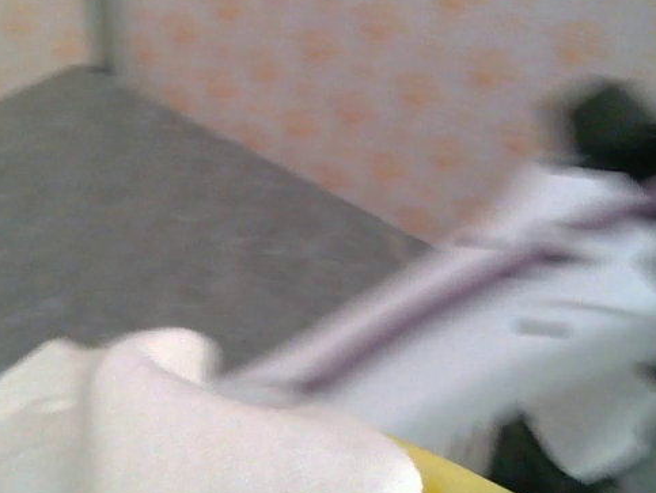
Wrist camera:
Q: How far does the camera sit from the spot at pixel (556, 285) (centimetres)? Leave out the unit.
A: 16.0
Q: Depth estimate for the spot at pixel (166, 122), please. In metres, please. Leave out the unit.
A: 0.762
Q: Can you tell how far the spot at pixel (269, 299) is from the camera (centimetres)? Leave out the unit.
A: 59.4
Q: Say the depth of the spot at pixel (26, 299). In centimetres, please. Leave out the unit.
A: 52.2
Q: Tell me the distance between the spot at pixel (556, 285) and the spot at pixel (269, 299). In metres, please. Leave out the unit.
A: 0.456
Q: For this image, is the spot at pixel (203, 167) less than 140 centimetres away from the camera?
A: yes
